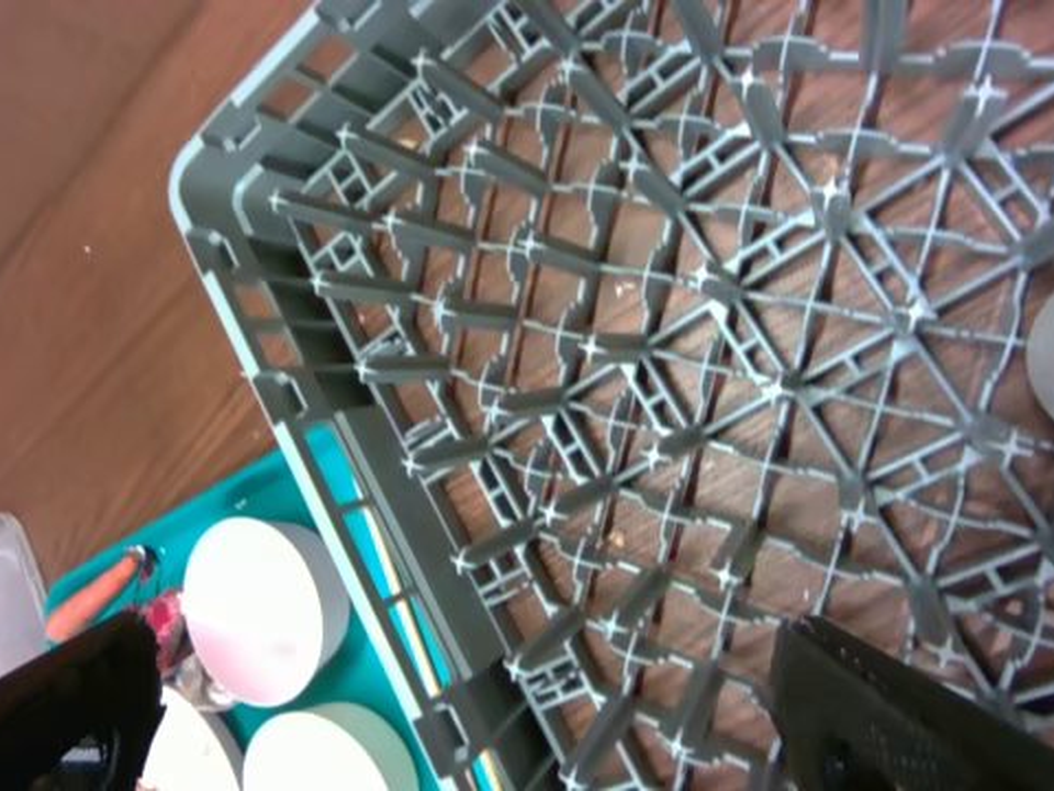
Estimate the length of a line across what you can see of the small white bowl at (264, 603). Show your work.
True span ≈ 11.8 cm
Edge pixels: (265, 524), (265, 706)
Apparent span = 706 − 524 = 182 px
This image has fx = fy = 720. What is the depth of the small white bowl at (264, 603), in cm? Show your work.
Distance from the camera = focal length × true span / apparent span = 720 × 11.8 / 182 = 46.7 cm
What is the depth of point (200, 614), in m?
0.49
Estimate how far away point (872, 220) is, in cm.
31.2
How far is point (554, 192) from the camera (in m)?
0.39
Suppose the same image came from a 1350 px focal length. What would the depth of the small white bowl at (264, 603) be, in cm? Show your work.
Distance from the camera = focal length × true span / apparent span = 1350 × 11.8 / 182 = 87.5 cm
